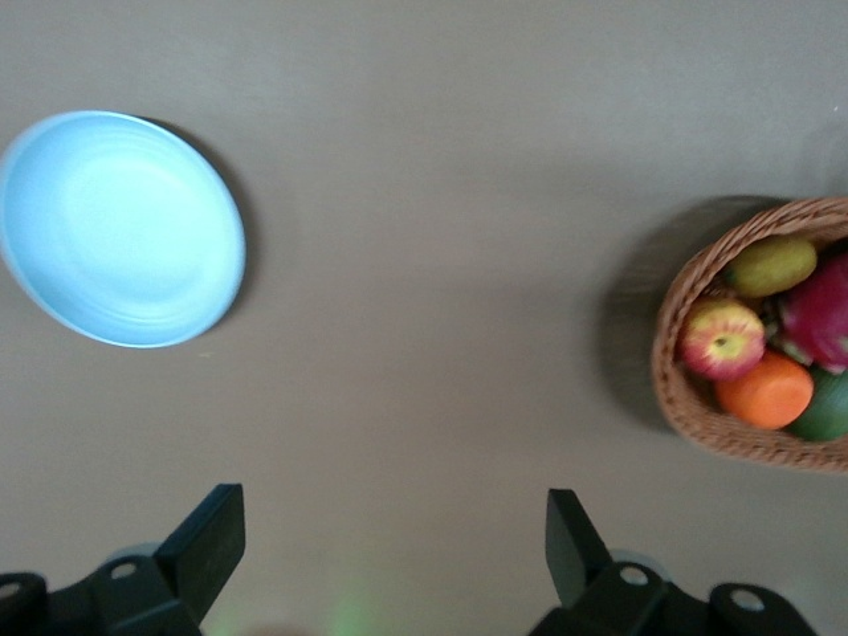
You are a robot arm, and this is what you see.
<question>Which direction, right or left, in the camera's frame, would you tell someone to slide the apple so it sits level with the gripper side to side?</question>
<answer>Left.</answer>
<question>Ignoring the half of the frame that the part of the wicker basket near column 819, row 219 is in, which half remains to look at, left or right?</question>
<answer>Left.</answer>
